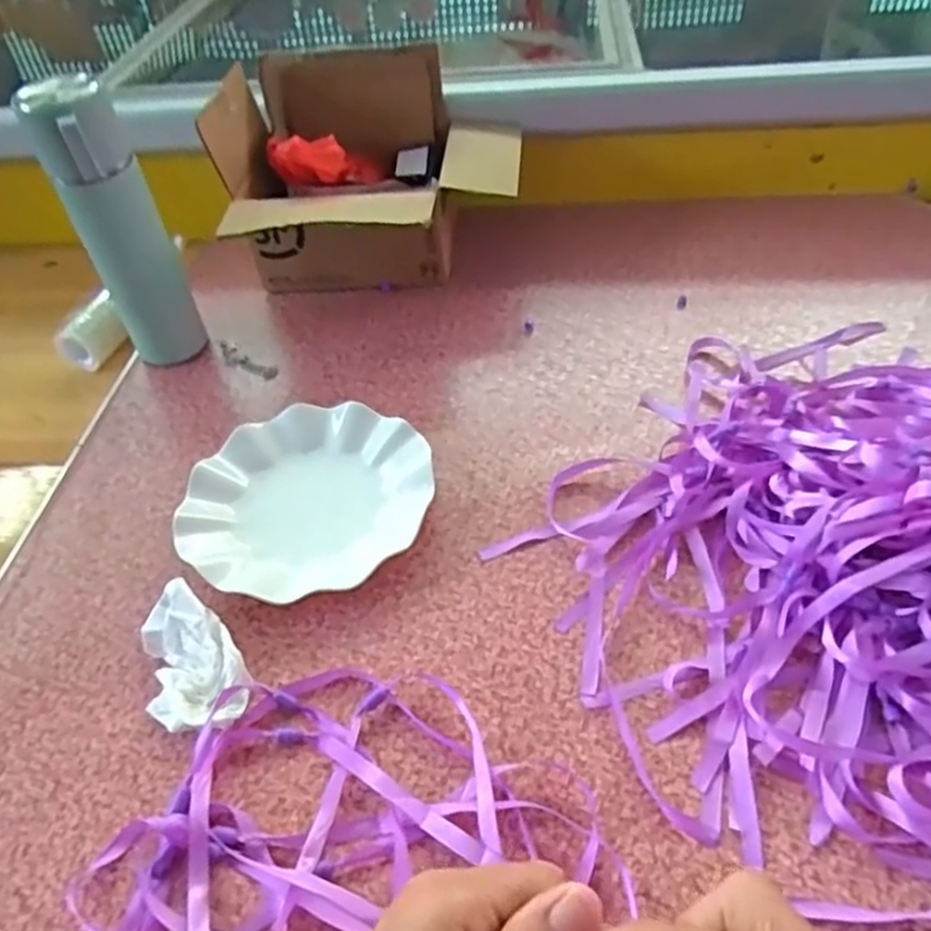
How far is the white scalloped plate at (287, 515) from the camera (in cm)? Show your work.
Edge pixels: (179, 503), (431, 502)
Physical span: about 19.2 cm
Span in pixels = sqrt((431 - 179)^2 + (503 - 502)^2) = 252 px
Focal length: about 730 px
Depth = focal length * physical span / span in pixels = 730 * 19.2 / 252 = 55.6 cm
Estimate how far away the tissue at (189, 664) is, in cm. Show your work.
Edge pixels: (179, 577), (179, 732)
Physical span: about 9.9 cm
Span in pixels = 732 - 577 = 155 px
Depth = focal length * physical span / span in pixels = 730 * 9.9 / 155 = 46.6 cm
